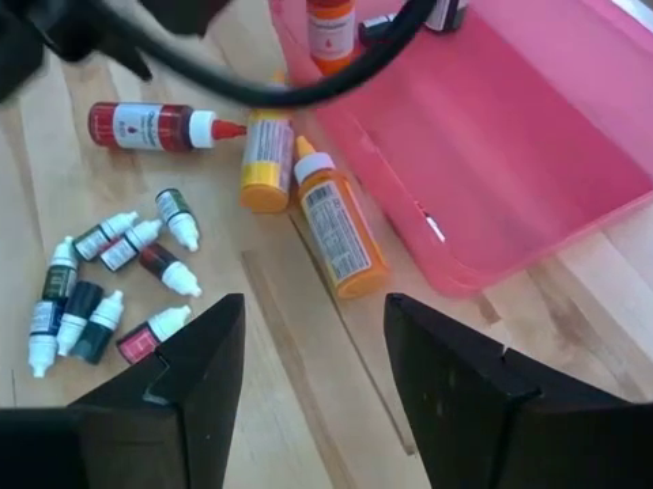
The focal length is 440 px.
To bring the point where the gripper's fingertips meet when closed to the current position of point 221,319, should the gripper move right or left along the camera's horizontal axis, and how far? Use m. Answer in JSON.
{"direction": "left", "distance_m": 0.021}

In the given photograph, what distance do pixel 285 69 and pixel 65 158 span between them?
195 millimetres

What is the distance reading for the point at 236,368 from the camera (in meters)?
0.090

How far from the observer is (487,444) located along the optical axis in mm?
67

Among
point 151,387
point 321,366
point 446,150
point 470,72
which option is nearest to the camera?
point 151,387

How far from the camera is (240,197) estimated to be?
0.295 m

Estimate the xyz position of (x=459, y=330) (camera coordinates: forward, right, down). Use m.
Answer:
(0.087, 0.025, 0.016)

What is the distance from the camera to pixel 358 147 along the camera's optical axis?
0.980 ft

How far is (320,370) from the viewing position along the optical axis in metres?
0.266

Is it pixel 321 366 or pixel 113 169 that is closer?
pixel 321 366

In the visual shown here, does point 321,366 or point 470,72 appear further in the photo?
point 470,72

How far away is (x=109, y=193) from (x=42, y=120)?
4.37 inches

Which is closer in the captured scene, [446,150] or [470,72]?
[446,150]

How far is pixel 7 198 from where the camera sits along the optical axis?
32.6 centimetres

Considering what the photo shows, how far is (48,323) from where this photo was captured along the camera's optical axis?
0.866ft

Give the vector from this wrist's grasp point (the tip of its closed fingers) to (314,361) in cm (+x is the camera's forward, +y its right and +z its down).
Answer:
(15.8, -0.7, 5.3)

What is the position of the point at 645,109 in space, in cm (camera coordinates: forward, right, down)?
(32.8, 22.0, -9.4)

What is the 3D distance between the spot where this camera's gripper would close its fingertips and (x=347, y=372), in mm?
166

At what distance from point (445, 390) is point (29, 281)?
0.317 metres

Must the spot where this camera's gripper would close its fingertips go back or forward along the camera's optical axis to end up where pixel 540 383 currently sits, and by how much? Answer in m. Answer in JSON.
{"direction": "back", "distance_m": 0.043}

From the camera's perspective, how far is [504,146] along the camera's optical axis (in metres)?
0.329

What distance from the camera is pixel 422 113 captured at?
344 millimetres

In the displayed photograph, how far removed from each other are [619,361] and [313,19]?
288mm

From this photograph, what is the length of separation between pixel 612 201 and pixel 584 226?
2.8 cm

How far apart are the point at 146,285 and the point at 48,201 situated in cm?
11.7

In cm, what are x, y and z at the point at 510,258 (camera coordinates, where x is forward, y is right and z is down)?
(29.2, 11.5, 0.9)

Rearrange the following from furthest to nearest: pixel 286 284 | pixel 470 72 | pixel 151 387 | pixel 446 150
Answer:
pixel 470 72
pixel 446 150
pixel 286 284
pixel 151 387
